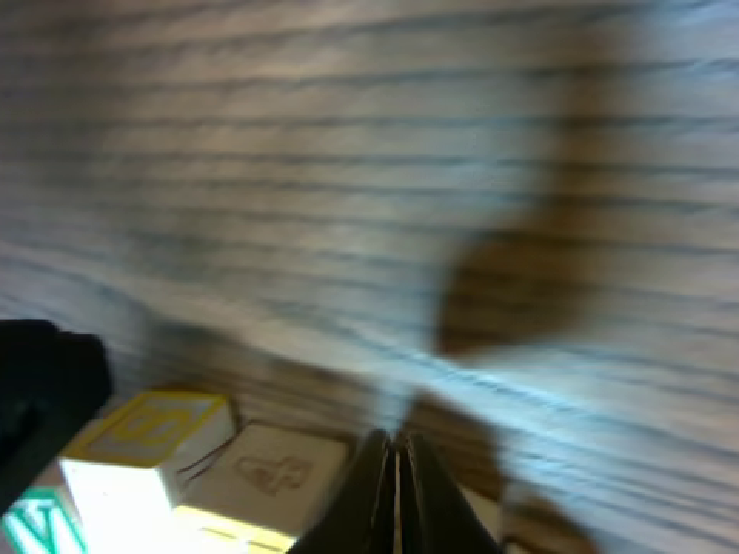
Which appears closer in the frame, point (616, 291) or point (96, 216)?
point (616, 291)

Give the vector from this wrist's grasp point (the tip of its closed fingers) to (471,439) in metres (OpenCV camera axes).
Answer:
(0.019, 0.003, 0.019)

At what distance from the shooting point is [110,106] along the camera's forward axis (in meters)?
0.115

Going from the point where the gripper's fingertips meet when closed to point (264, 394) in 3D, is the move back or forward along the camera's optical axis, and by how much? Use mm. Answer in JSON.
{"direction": "forward", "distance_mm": 36}

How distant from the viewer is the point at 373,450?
0.083 meters

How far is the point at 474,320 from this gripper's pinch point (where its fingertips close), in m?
0.032

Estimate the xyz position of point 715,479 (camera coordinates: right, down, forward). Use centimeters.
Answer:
(7.0, 4.1, 9.8)

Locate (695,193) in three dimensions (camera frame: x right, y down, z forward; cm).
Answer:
(5.5, -1.4, 8.1)

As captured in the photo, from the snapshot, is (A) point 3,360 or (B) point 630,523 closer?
(A) point 3,360

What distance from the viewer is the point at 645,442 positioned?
0.100m

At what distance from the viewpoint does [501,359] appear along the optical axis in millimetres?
104

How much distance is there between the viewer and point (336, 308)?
11.4 cm

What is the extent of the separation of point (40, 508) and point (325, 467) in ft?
0.242

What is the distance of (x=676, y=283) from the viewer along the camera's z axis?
87 millimetres

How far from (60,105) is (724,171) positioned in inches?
5.48

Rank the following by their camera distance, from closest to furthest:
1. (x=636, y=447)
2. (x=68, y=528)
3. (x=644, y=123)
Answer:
1. (x=644, y=123)
2. (x=636, y=447)
3. (x=68, y=528)

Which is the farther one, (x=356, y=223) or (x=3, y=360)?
(x=356, y=223)

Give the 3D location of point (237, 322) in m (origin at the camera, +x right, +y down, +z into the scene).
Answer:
(-0.032, 0.011, 0.125)

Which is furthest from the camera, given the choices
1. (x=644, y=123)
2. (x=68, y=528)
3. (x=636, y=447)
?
(x=68, y=528)

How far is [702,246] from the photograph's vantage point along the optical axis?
0.275ft

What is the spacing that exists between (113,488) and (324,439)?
0.159ft

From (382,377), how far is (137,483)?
5.9 centimetres

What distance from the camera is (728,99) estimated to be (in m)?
0.075

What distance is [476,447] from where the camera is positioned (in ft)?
0.375

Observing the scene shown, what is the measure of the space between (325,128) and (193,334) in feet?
0.216

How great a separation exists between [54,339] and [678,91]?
11.7 cm

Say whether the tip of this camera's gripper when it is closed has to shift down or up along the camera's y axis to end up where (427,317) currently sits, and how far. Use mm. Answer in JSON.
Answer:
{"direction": "up", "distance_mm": 26}
